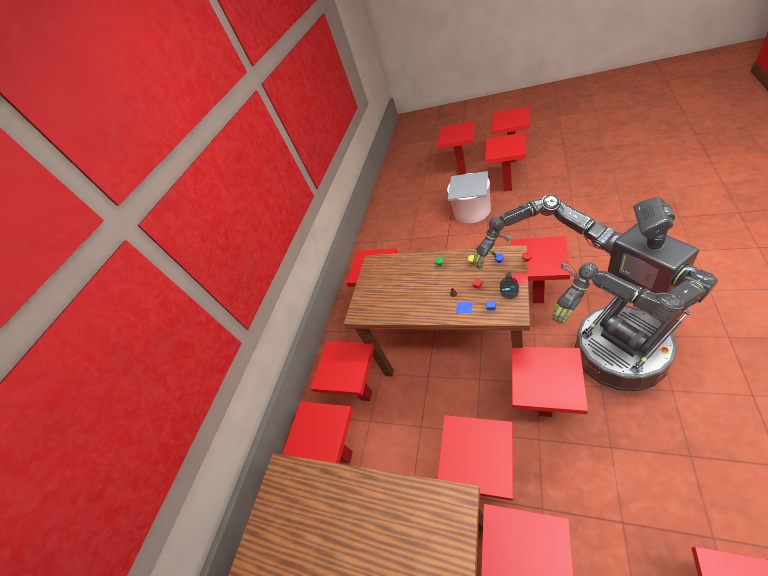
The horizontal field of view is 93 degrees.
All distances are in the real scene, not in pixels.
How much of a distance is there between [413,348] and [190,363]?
1613mm

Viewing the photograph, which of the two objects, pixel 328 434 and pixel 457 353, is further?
pixel 457 353

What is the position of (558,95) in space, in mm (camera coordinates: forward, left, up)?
(4682, -2226, 2456)

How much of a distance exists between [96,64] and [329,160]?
208.5cm

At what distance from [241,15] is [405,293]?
2.164 m

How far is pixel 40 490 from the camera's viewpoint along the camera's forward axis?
4.518 ft

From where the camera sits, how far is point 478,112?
5014 millimetres

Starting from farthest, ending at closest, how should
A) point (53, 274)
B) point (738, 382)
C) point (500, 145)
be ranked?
point (500, 145) → point (738, 382) → point (53, 274)

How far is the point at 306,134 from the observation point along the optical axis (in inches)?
124.84

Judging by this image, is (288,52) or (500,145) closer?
(288,52)

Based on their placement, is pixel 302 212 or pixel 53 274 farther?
pixel 302 212

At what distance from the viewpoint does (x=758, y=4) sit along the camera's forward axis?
396.0cm

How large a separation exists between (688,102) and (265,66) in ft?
13.899

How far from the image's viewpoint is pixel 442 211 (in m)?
3.929

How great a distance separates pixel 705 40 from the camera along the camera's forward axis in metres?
4.284

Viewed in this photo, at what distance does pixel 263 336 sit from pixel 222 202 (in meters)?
0.975

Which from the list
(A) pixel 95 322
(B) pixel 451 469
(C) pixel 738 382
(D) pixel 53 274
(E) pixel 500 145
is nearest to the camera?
(D) pixel 53 274

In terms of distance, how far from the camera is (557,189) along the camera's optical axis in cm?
361.7

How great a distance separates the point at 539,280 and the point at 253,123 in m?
2.313

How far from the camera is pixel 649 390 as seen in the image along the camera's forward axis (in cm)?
226.8

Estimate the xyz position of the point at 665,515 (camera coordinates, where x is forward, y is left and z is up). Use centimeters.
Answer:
(188.6, -144.7, -116.9)

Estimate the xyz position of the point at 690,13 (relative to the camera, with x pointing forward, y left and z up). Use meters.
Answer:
(4.126, -3.446, 3.087)

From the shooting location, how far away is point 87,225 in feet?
5.092
